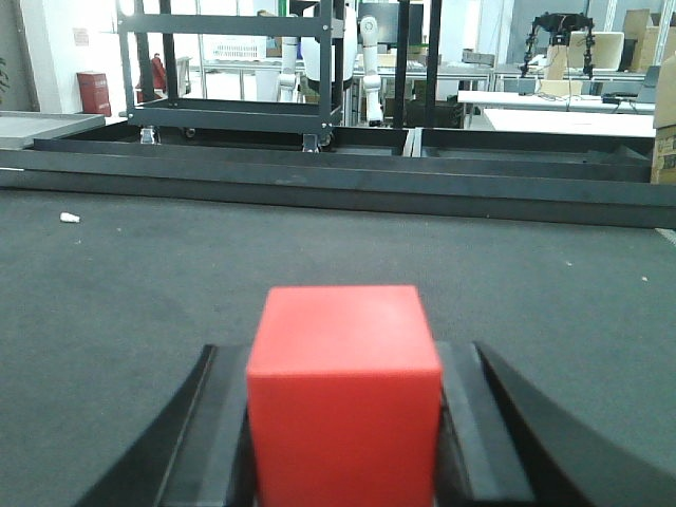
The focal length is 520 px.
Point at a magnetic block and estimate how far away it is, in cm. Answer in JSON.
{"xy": [343, 370], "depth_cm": 8.8}
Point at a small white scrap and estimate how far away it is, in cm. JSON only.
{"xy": [69, 219], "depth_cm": 89.8}
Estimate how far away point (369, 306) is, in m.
0.10
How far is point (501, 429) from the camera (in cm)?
8.7
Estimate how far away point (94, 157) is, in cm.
101.1
